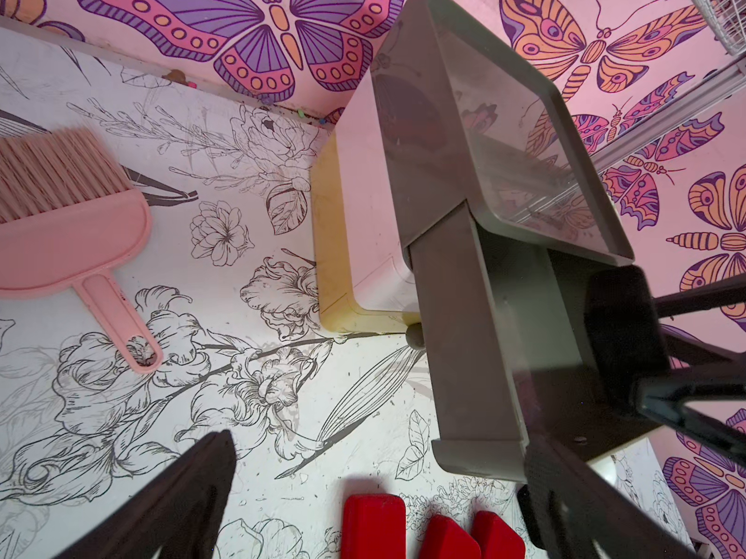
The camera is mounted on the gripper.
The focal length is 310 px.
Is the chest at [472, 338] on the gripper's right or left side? right
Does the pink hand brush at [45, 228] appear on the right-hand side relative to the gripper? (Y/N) N
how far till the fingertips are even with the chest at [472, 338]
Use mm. 68 mm
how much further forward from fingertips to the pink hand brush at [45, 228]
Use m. 0.154 m
